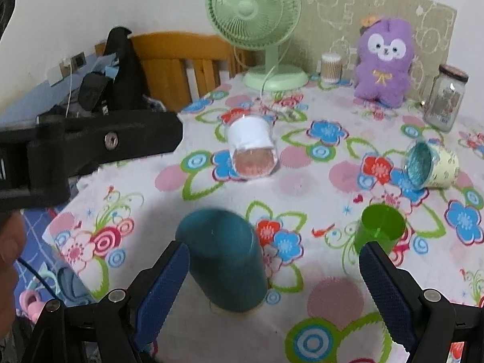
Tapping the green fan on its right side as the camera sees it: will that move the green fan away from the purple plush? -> Yes.
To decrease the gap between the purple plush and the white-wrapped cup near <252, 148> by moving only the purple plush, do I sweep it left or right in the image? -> Left.
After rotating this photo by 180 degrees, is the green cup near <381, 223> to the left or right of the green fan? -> Left.
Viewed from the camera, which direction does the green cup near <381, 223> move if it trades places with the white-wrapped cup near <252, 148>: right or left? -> Left.
